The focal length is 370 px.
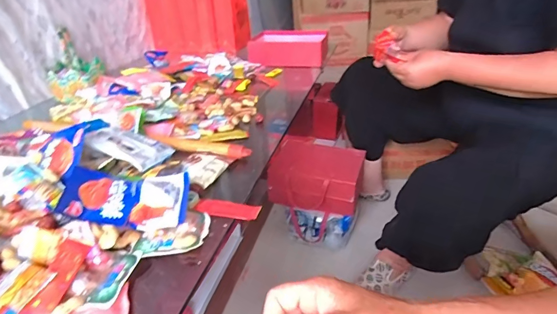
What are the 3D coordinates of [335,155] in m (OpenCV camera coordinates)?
(0.175, -0.005, 1.143)

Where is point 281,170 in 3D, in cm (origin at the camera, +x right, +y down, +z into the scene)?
(0.8, 4.0, 112.0)

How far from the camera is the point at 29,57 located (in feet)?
3.532

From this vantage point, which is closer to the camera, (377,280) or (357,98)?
(377,280)

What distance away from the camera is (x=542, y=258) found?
37.85 inches

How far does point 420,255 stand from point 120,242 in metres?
0.587

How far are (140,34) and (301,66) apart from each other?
0.706 m

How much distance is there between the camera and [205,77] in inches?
46.34

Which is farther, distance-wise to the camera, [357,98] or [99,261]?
[357,98]

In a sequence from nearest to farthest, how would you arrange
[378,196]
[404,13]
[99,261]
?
1. [99,261]
2. [378,196]
3. [404,13]

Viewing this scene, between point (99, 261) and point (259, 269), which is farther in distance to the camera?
point (259, 269)

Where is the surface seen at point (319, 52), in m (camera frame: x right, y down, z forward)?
(0.140, -0.354, 1.272)

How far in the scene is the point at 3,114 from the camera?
101.0cm

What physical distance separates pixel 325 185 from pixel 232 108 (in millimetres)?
342

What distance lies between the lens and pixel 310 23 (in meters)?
2.763

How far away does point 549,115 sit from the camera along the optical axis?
0.787 m

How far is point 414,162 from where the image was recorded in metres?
1.430

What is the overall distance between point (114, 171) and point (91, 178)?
123 millimetres

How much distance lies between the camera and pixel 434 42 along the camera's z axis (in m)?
0.992

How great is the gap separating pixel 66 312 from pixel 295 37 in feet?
3.919

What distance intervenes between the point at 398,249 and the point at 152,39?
135.5cm

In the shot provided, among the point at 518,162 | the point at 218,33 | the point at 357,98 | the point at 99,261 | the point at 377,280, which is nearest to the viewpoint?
the point at 99,261

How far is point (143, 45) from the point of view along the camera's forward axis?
60.93 inches
